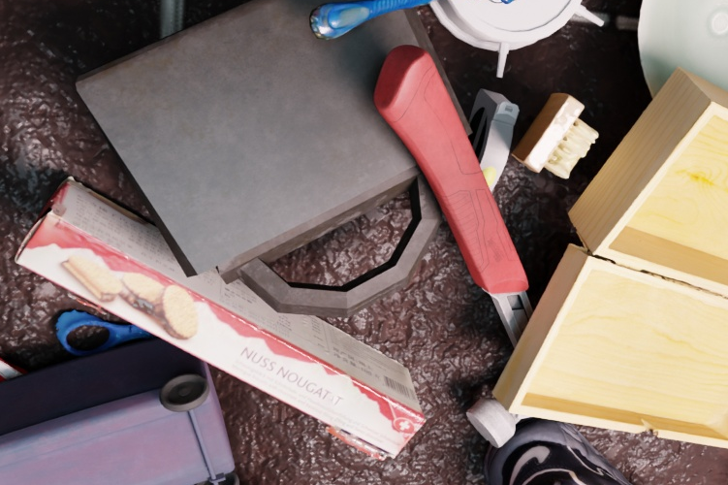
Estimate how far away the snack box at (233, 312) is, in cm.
58.7
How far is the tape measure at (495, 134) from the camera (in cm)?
60.2
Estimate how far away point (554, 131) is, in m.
0.565
